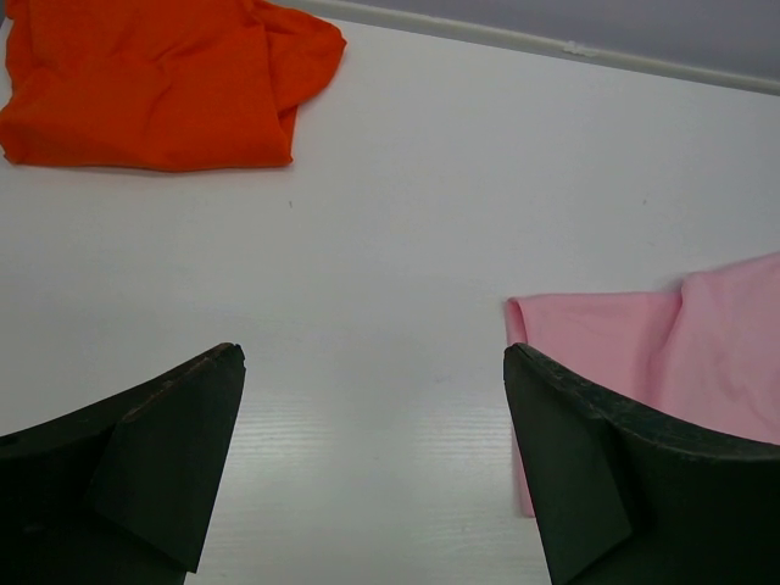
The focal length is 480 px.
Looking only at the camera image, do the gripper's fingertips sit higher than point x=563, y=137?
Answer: No
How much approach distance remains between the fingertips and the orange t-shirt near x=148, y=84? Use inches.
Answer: 12.6 inches
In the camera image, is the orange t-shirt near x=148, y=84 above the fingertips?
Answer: Yes
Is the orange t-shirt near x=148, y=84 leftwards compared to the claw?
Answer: Yes
